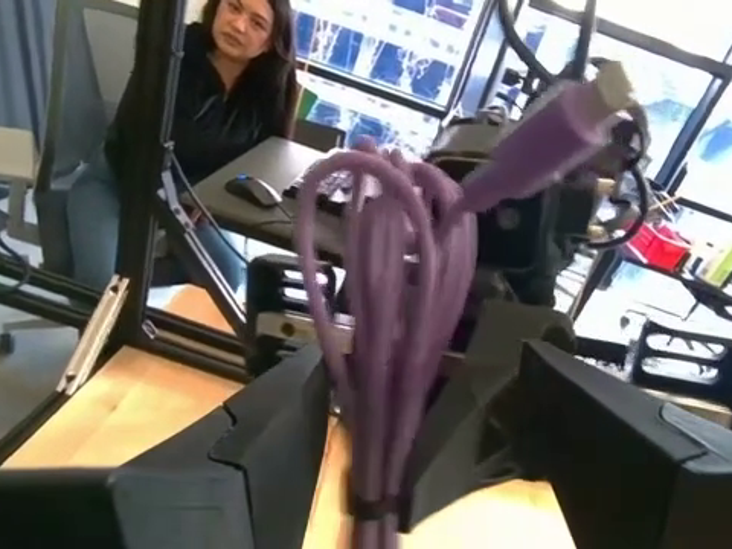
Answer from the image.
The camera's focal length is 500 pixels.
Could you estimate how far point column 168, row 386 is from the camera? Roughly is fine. 26 in.
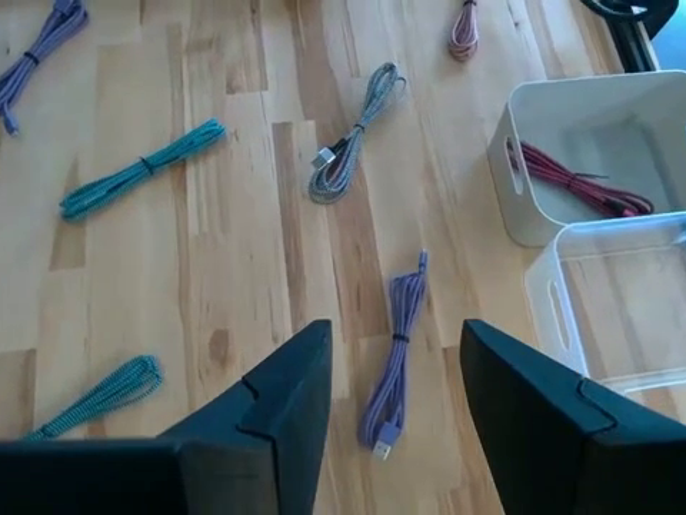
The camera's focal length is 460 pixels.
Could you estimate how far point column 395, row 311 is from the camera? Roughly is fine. 17 in.
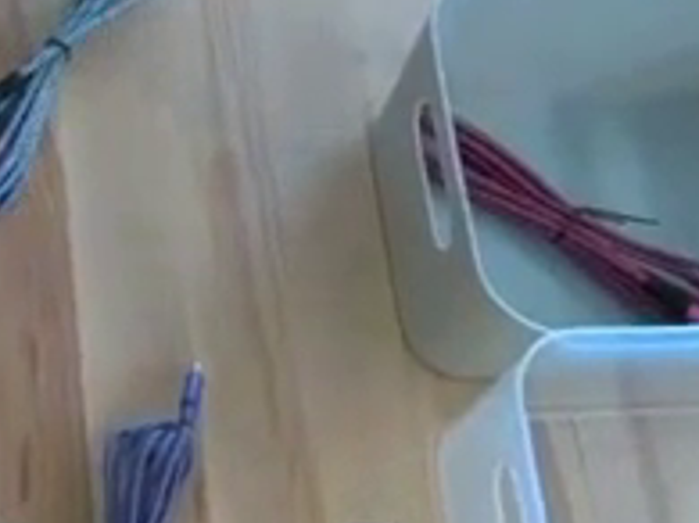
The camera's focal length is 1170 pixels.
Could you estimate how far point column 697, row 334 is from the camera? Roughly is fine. 17 in.
